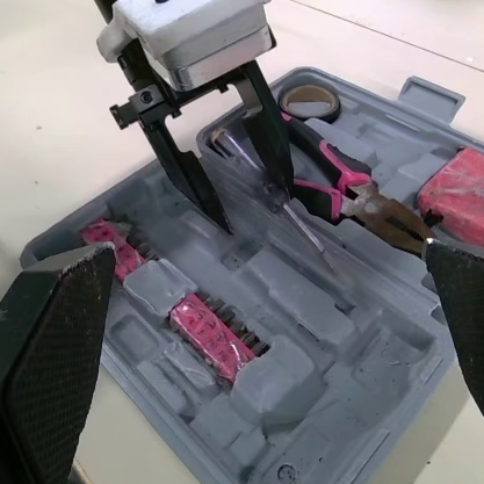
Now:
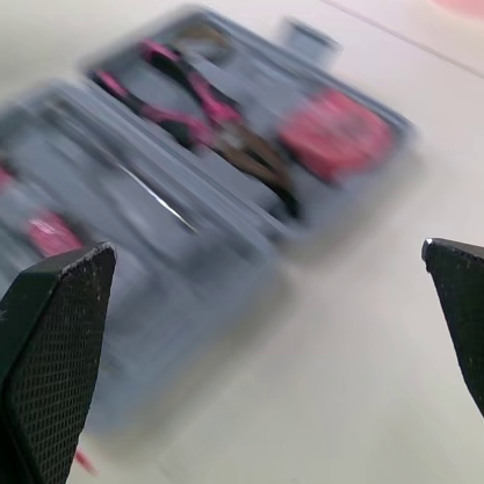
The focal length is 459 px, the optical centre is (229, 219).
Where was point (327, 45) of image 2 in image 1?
[456, 101]
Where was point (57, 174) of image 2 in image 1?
[191, 251]
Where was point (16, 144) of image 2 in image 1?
[145, 221]
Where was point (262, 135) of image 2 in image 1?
[400, 199]
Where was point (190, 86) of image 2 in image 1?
[314, 151]
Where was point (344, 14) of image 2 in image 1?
[449, 64]
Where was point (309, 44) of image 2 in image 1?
[432, 101]
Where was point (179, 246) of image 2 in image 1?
[337, 330]
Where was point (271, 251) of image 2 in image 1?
[442, 334]
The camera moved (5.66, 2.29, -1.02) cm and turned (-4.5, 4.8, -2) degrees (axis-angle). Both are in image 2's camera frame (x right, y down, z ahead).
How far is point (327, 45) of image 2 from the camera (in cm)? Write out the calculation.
In image 1: (456, 101)
Lens distortion: small
With the camera's turn undone = (456, 101) rotated by (4.5, -4.8, 2) degrees = (419, 74)
Parallax in x = 419 - 327 = 92 px
Pixels from centre = 419 - 229 = 190 px
Depth = (focal length * move right - pixels from centre * move ahead) / parallax = (459 * 5.66 - 190 * (-1.02)) / 92 = (2597.94 - (-193.8)) / 92 = 2791.74 / 92 = 30.3 cm
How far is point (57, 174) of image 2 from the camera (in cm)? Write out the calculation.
In image 1: (191, 251)
Lens distortion: small
With the camera's turn undone = (191, 251) rotated by (4.5, -4.8, 2) degrees = (152, 213)
Parallax in x = 152 - 57 = 95 px
Pixels from centre = 152 - 229 = -77 px
Depth = (focal length * move right - pixels from centre * move ahead) / parallax = (459 * 5.66 - (-77) * (-1.02)) / 95 = (2597.94 - 78.54) / 95 = 2519.4 / 95 = 26.5 cm
